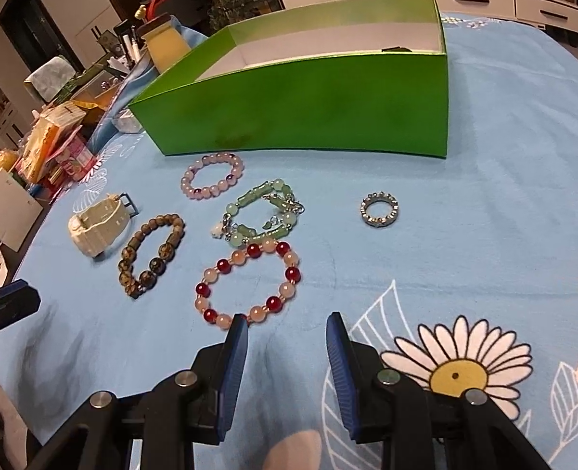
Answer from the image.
A string stretched from the spot at pixel 481,332 to the spot at pixel 400,406 would measure 7 cm.
Looking through the camera, the spot at pixel 481,332 is about 11 cm away.
The distance of the spot at pixel 354,181 from the spot at pixel 360,368 is about 13 cm.
The camera is separated from the spot at pixel 360,368 by 8 cm.
